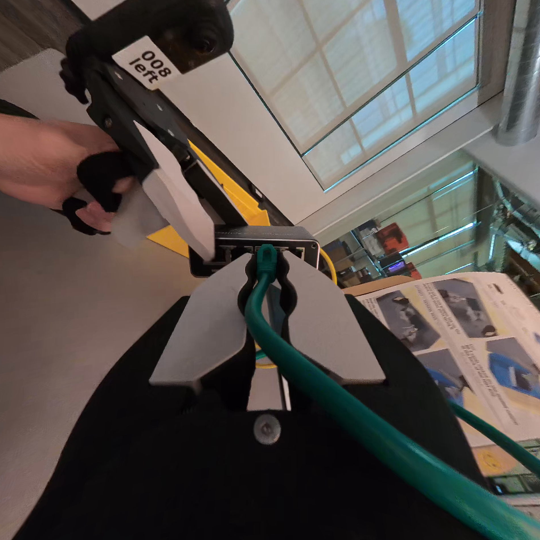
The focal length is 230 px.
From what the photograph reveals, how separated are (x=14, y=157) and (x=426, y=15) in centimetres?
347.3

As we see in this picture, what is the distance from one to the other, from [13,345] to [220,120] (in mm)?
2859

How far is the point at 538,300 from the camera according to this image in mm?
4654

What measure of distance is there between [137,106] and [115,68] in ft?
0.14

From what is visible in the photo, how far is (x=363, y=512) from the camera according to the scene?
4.0 centimetres

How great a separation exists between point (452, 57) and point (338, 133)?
51.07 inches

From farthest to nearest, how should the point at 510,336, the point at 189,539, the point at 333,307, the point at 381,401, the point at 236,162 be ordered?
the point at 236,162 → the point at 510,336 → the point at 333,307 → the point at 381,401 → the point at 189,539

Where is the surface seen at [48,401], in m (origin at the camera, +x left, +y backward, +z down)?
(0.207, -0.215, 0.122)

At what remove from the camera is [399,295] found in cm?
49.1

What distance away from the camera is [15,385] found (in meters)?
0.20

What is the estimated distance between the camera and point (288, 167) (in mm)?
3069

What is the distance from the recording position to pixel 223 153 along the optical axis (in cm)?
276.0

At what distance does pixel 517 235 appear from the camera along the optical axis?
132.36 inches

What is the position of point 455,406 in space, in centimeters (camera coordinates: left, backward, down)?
(-11.6, -14.3, 8.5)

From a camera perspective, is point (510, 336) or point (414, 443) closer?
point (414, 443)

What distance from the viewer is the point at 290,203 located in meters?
3.53

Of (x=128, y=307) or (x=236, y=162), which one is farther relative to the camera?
(x=236, y=162)

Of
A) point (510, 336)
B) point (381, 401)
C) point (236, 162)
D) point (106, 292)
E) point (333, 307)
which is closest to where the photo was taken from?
point (381, 401)

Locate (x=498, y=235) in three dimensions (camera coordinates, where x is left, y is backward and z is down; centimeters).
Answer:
(-393.9, -395.5, -60.2)

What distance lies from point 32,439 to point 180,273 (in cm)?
26.6

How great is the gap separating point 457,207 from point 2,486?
5690 mm

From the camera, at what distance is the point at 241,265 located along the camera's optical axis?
0.12m

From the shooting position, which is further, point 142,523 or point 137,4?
point 137,4
